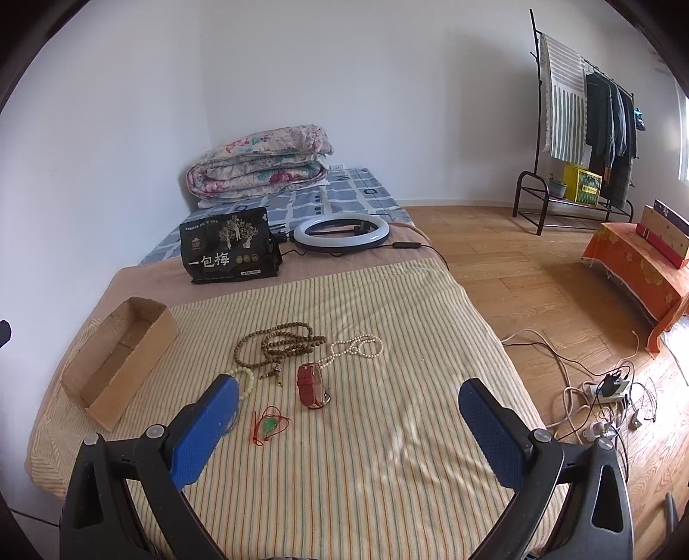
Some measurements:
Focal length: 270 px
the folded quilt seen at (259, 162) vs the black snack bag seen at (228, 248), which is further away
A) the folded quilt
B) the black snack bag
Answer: A
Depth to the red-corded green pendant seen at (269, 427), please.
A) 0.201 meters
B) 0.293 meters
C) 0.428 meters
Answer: B
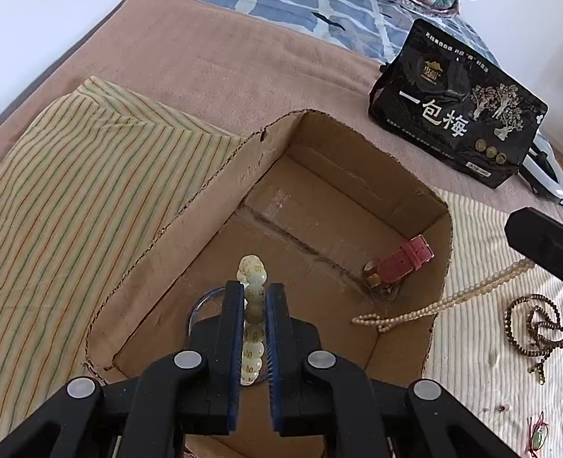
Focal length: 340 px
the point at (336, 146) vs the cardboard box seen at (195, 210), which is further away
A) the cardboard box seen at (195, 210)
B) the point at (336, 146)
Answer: B
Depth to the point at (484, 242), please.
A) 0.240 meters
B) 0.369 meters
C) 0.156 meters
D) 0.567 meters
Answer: B
